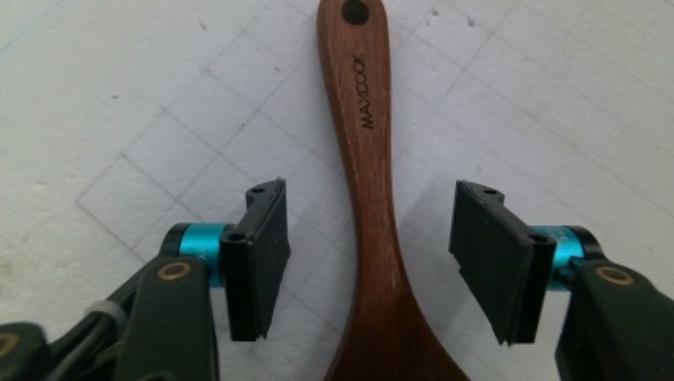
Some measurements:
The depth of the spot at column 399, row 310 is 8.1 centimeters.
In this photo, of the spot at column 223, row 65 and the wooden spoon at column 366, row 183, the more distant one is the spot at column 223, row 65.
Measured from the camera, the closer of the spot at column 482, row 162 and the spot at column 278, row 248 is the spot at column 278, row 248.
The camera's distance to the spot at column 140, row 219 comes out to 10.6 centimeters.
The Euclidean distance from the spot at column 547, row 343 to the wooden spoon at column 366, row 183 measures 7.8 centimeters.
